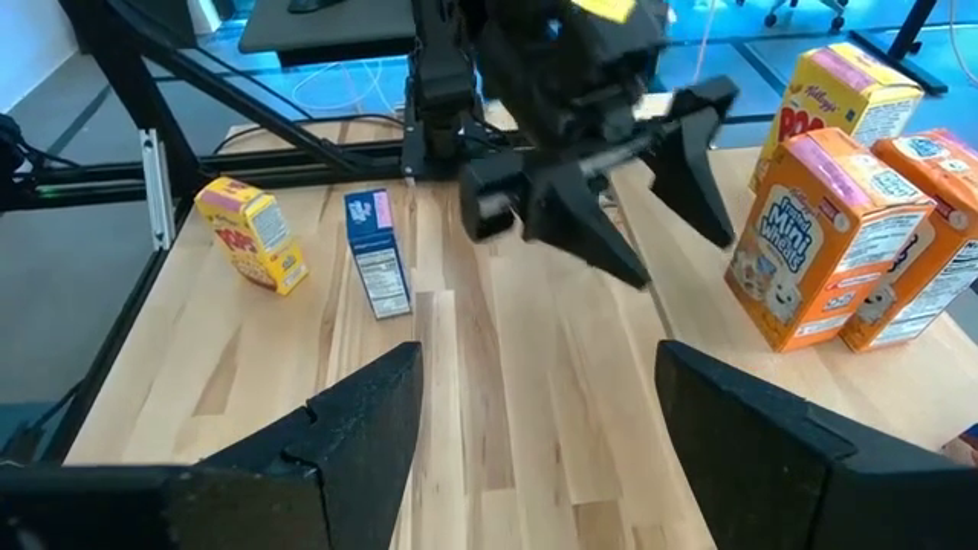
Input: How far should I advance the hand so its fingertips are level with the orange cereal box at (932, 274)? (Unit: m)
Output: 0.155 m.
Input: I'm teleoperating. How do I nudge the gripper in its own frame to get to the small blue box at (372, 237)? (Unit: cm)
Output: Left: 12.8 cm; down: 7.3 cm; forward: 34.7 cm.
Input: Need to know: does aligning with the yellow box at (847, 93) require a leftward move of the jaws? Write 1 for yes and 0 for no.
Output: 0
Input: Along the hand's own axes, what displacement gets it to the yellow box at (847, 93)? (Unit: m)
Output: Right: 0.223 m; up: 0.054 m; forward: 0.255 m.
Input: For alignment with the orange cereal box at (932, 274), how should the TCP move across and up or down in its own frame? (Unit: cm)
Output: Right: 22.7 cm; down: 3.8 cm.
